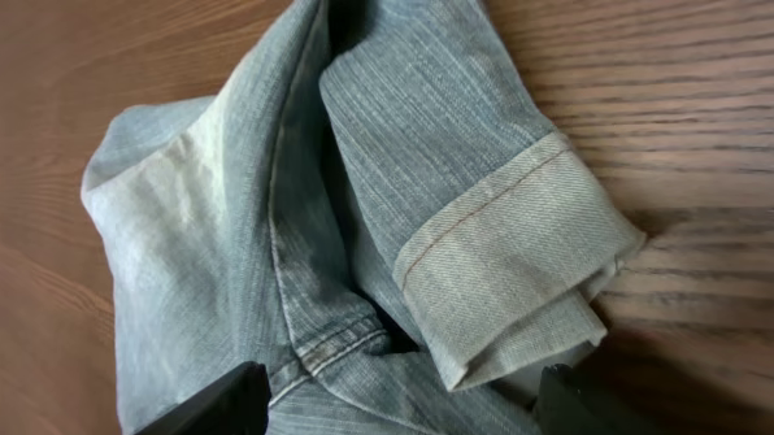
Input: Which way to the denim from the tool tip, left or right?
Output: Left!
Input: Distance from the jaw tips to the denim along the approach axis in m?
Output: Close to 0.068 m.
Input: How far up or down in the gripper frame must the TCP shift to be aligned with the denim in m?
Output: Just 0.040 m up.
